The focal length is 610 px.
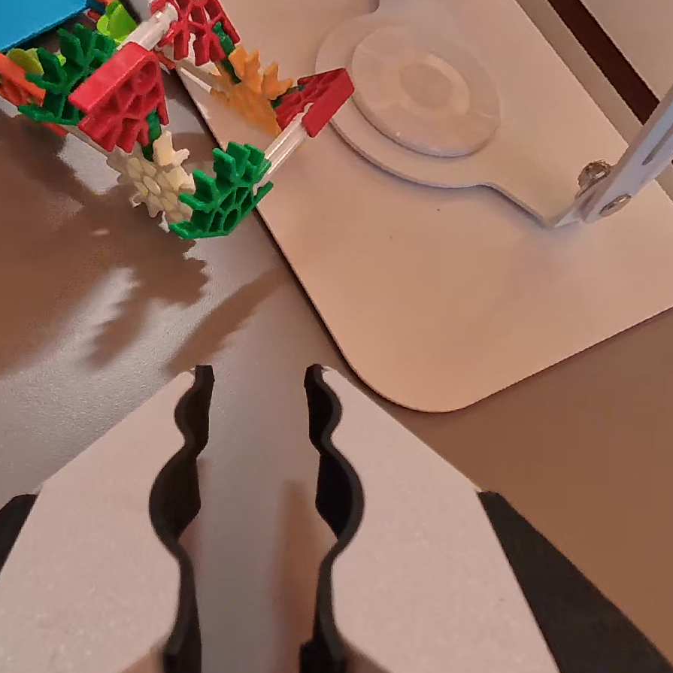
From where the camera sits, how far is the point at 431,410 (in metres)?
0.19

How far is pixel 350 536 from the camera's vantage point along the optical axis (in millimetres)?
85

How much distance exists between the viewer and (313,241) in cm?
21.0

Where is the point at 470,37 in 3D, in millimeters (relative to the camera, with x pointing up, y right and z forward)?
(120, 51, 288)

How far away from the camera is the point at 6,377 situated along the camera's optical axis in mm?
156

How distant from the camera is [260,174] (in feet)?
0.55

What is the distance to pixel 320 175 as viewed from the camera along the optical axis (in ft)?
0.74

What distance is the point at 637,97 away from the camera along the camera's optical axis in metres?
0.32

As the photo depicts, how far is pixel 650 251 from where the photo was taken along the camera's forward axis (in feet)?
0.86

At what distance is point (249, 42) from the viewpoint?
24.6cm
